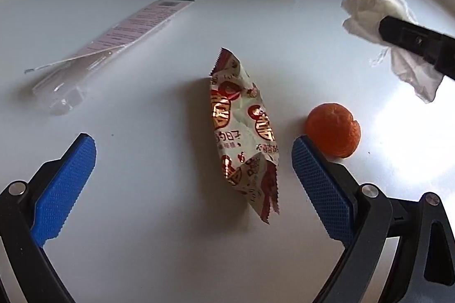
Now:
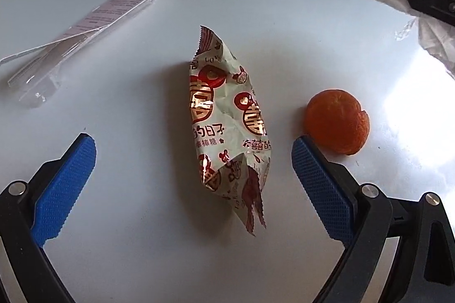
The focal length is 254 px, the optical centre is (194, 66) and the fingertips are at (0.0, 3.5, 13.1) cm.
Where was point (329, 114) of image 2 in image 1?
[326, 123]
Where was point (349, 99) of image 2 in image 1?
[344, 110]
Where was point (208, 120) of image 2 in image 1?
[227, 127]
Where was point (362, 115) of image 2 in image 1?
[354, 124]
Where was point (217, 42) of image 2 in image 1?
[234, 62]
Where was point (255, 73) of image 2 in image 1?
[263, 89]
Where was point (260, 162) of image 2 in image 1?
[271, 162]
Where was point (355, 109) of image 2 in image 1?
[348, 119]
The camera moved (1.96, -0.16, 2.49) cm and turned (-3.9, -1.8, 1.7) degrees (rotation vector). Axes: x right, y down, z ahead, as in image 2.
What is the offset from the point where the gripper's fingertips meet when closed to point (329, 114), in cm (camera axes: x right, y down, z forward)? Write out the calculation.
Same point in image 1: (326, 123)
Lens distortion: too large to triangulate
Depth by eye ≈ 12.9 cm
Right of the camera ≈ 7.8 cm
Down from the camera ≈ 2.8 cm
Offset = (right, down, depth) - fingertips = (7.8, 2.8, 12.9) - (0.0, 3.5, 13.1) = (7.8, -0.7, -0.2) cm
Between the fingers? no
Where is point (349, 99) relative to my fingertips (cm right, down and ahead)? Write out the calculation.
Same point in image 1: (344, 110)
Lens distortion: too large to triangulate
Depth by eye ≈ 13.0 cm
Right of the camera ≈ 9.3 cm
Down from the camera ≈ 2.0 cm
Offset = (right, down, depth) - fingertips = (9.3, 2.0, 13.0) - (0.0, 3.5, 13.1) = (9.3, -1.5, -0.1) cm
Between the fingers? no
